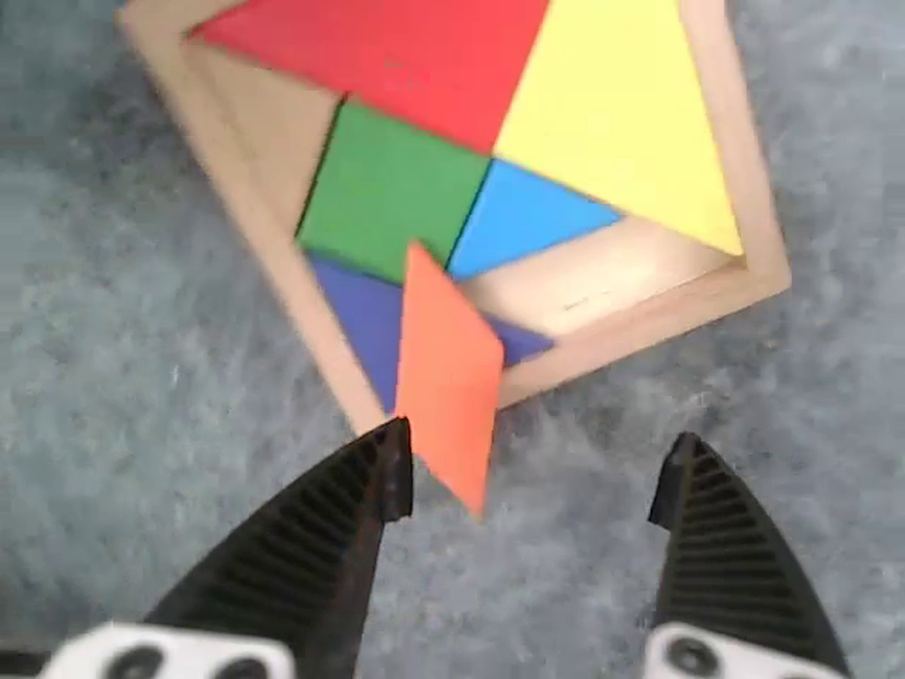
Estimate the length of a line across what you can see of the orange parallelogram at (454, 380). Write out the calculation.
Real span ~ 2.5 cm
Opposite edges: (397, 376), (499, 384)
Span in the image = sqrt((499 - 397)**2 + (384 - 376)**2) = 102 px
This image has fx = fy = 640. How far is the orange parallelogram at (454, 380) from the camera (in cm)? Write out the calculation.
Distance from the camera = focal length * real span / span in the image = 640 * 2.5 / 102 = 15.7 cm
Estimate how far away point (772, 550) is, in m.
0.09
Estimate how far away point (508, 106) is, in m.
0.14
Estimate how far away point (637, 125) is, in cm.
14.8
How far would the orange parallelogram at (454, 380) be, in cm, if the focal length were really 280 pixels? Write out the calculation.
Distance from the camera = focal length * real span / span in the image = 280 * 2.5 / 102 = 6.9 cm
